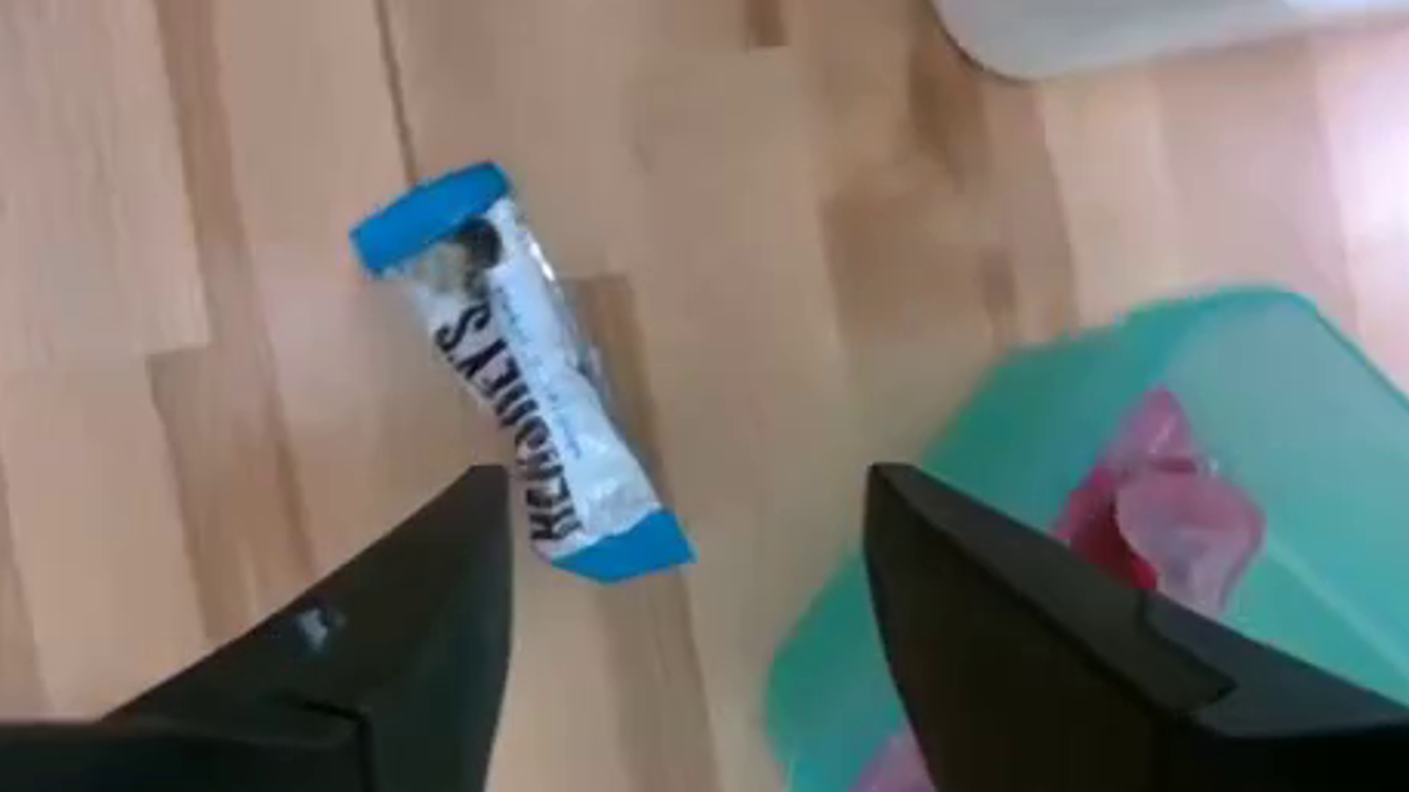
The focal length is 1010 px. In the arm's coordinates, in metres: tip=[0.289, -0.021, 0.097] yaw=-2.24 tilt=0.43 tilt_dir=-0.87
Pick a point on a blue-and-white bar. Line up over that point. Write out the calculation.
Blue-and-white bar: at (528, 420)
Spot straight below the gripper: (636, 472)
Gap right in the image ≈ -0.020 m
Gap up in the image ≈ 0.009 m
Image right, in the arm's axes = (cos(yaw), sin(yaw)) = (cos(-2.24), sin(-2.24)) = (-0.620, -0.784)
Image up, in the arm's axes = (-sin(yaw), cos(yaw)) = (0.784, -0.620)
Move = gap right × image right + gap up × image up = -0.020 × (-0.620, -0.784) + 0.009 × (0.784, -0.620) = (0.019, 0.010) m
New position = tip + move = (0.289, -0.021) + (0.019, 0.010) = (0.308, -0.011) m
Distance to move = √(0.019² + 0.010²) = 0.021 m
Lined up before moving (within 0.02 m)? 0.021 ≥ 0.02, so no
